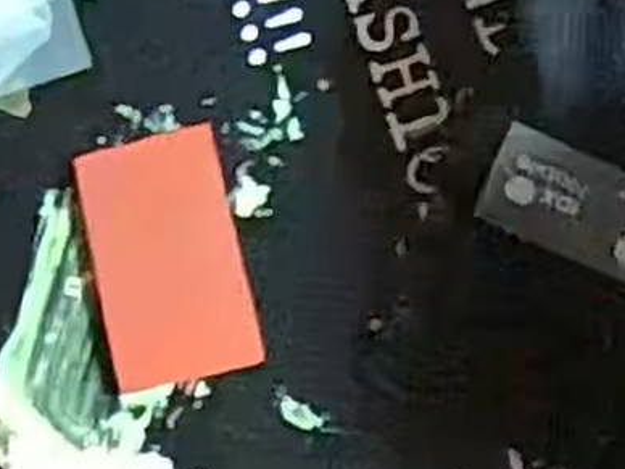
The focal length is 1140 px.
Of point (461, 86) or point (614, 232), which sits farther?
point (461, 86)

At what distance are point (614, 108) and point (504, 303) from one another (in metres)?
0.081

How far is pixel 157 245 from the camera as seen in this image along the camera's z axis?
0.410m

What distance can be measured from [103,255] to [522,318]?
148 millimetres

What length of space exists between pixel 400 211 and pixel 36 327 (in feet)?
0.442

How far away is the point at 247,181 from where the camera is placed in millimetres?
410

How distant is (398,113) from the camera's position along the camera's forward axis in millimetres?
406

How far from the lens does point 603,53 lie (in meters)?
0.351

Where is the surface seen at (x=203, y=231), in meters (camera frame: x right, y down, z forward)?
(-0.038, -0.001, 0.409)

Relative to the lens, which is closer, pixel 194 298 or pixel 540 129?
pixel 540 129

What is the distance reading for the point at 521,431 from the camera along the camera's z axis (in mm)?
389

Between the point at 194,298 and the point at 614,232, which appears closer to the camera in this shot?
the point at 614,232

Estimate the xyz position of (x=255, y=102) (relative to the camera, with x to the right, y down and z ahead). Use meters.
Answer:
(-0.020, -0.048, 0.413)

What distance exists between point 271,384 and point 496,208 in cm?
10.2

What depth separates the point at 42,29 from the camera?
424 mm

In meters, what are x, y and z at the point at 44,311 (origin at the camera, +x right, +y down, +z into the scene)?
(-0.094, 0.027, 0.415)

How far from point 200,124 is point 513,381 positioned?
0.470ft

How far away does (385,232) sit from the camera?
40.1cm

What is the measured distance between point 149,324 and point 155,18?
0.111 metres

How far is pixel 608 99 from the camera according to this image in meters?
0.351

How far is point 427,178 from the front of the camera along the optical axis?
0.400 metres
